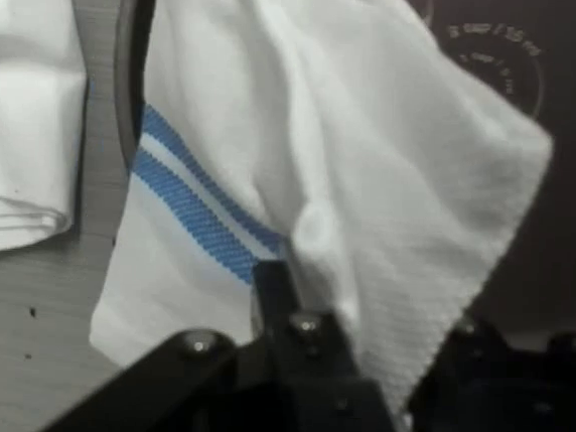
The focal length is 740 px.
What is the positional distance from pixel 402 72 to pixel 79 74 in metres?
0.249

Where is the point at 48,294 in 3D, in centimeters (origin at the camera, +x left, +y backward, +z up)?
(12.3, -36.9, -4.1)

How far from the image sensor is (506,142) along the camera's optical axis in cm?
13.0

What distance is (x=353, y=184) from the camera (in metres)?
0.146

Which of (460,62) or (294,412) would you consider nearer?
(294,412)

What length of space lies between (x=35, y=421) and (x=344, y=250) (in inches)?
11.12

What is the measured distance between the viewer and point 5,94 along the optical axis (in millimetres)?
342

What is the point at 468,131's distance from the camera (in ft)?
0.440

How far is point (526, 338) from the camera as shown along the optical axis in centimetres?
34.8

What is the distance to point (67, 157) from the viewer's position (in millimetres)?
346

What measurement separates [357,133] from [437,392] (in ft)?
0.167

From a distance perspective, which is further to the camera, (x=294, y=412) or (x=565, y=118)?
(x=565, y=118)

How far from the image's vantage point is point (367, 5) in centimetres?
15.2

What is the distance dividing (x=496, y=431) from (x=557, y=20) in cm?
29.0

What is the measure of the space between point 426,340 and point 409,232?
0.020 meters

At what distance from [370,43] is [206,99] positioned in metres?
0.037

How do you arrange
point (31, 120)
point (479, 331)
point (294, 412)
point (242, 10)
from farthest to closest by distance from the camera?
point (31, 120) > point (242, 10) > point (479, 331) > point (294, 412)

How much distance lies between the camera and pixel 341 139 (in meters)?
0.149

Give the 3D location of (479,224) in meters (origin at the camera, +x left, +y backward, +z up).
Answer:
(-0.033, -0.134, -0.001)

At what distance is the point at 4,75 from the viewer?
13.46 inches

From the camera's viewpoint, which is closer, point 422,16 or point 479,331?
point 479,331

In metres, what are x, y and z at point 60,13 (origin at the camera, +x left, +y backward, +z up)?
(0.111, -0.350, 0.099)

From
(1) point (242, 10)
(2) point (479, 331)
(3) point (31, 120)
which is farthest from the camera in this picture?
(3) point (31, 120)
